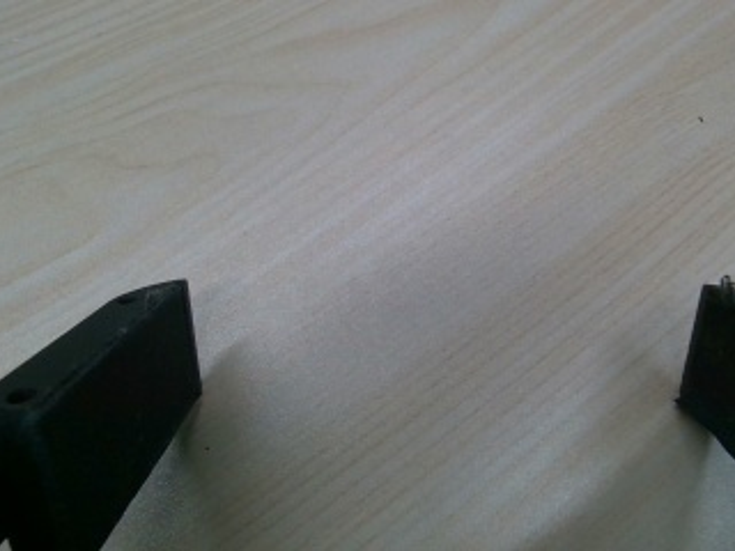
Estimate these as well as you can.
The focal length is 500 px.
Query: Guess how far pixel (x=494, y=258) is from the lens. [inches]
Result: Pixel (x=494, y=258) has a depth from the camera of 4.3 in.
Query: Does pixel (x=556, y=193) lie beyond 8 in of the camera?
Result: no
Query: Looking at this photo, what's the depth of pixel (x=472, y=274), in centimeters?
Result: Pixel (x=472, y=274) sits 10.8 cm from the camera.
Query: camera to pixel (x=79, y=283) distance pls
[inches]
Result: The z-distance from the camera to pixel (x=79, y=283) is 4.5 in.
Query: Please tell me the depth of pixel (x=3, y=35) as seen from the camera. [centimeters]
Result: From the viewpoint of this photo, pixel (x=3, y=35) is 15.1 cm away.
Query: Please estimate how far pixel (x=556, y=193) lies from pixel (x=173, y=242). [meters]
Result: distance from pixel (x=556, y=193) to pixel (x=173, y=242) is roughly 0.090 m
